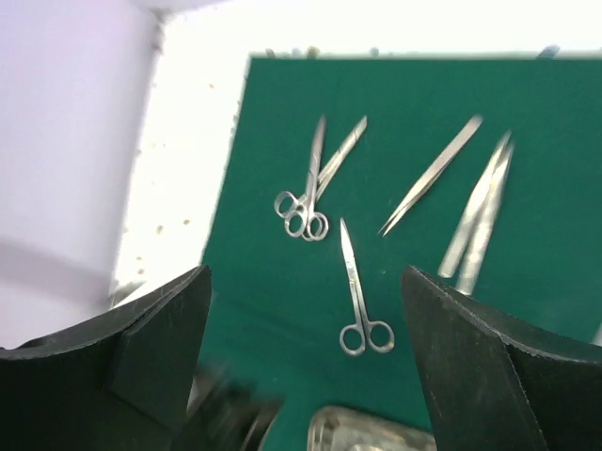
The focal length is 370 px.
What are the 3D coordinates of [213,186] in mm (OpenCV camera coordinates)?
(-130, -61, 505)

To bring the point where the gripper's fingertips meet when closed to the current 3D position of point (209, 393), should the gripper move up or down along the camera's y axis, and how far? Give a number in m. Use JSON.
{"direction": "down", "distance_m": 0.086}

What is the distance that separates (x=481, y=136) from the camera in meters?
0.335

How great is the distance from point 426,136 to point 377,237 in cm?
11.0

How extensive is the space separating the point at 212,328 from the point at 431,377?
39.8 cm

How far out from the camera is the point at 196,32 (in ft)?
1.863

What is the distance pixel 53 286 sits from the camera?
565mm

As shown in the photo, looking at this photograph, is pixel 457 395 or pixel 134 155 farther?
pixel 134 155

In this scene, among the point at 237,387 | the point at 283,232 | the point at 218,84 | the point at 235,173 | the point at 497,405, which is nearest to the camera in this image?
the point at 497,405

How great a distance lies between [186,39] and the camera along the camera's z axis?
0.577 m

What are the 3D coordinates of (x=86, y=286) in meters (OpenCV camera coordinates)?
(-0.369, 0.091, 0.608)

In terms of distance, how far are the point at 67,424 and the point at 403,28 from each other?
17.21 inches

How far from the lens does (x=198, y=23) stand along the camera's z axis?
1.870 ft

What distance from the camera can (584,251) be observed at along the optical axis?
0.285m

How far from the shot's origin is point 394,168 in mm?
374

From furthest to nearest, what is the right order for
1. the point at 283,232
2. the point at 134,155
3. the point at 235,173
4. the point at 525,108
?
the point at 134,155, the point at 235,173, the point at 283,232, the point at 525,108

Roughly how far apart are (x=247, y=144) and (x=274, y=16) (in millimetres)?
178

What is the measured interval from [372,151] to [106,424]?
356 mm

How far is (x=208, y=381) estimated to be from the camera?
236 mm

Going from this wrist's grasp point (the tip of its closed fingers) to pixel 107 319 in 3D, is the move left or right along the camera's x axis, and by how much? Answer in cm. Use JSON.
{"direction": "left", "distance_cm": 4.8}

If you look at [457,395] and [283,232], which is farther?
[283,232]

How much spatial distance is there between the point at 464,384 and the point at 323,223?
323 mm

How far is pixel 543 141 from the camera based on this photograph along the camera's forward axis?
1.015 feet

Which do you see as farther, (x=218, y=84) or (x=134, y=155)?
(x=134, y=155)

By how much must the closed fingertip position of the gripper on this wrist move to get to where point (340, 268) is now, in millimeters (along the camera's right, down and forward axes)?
(35, 21, 241)

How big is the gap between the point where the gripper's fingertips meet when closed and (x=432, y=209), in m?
0.236

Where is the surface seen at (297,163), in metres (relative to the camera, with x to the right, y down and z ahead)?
(-0.013, -0.080, 0.437)
